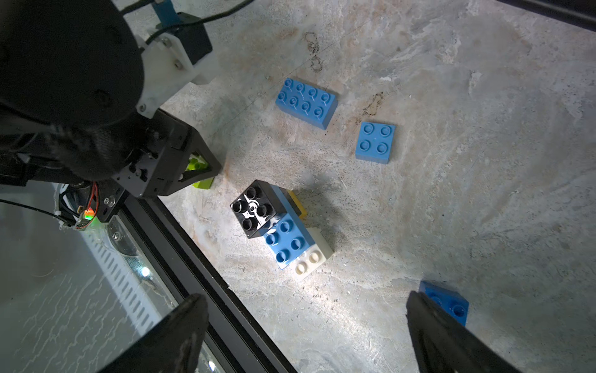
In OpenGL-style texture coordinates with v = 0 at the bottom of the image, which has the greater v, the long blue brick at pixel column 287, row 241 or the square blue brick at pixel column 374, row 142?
The square blue brick.
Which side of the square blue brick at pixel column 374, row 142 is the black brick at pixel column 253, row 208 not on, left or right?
Right.
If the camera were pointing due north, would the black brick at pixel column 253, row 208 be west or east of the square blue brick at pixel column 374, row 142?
West.
